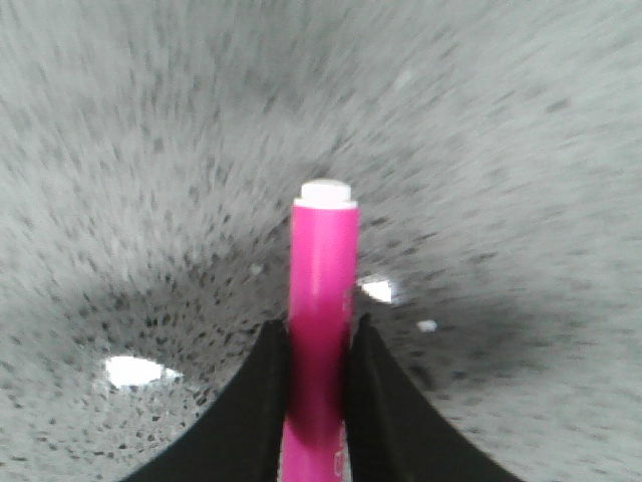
**Question:** Camera distance of the surface at (x=107, y=372)?
**Answer:** Close to 13.8 cm.

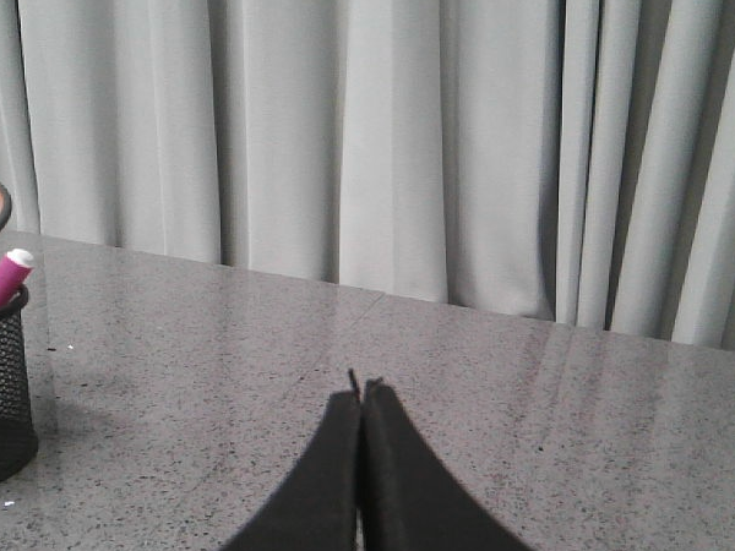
**Question:** Camera distance of the surface at (x=675, y=17)?
**Answer:** Close to 53.0 cm.

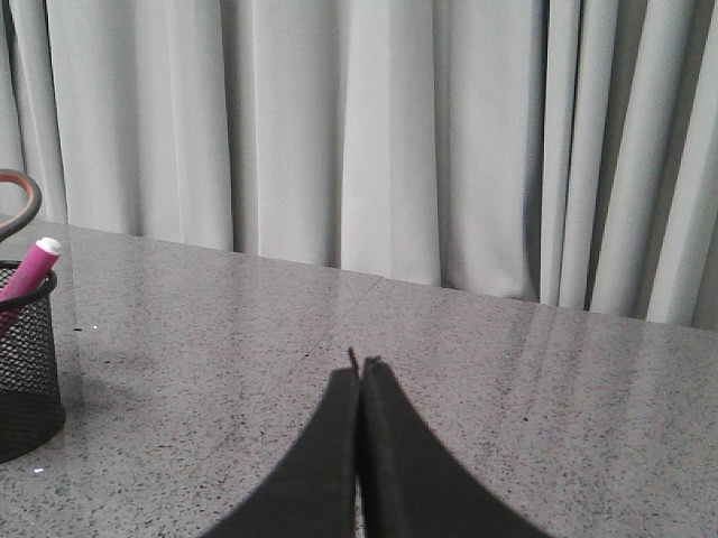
**Question:** Camera distance of the surface at (x=257, y=417)?
**Answer:** Close to 37.1 cm.

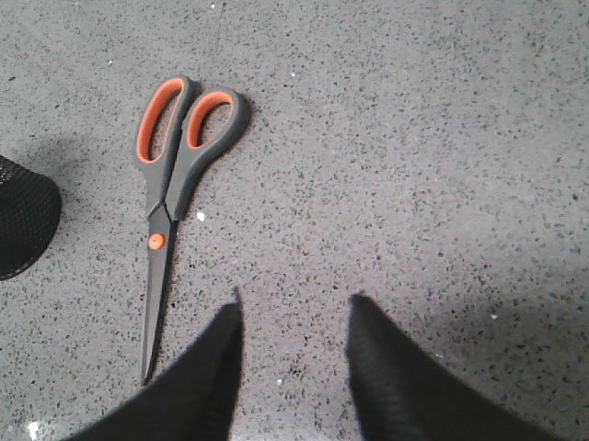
**Question:** Camera distance of the surface at (x=523, y=36)?
**Answer:** Close to 25.7 cm.

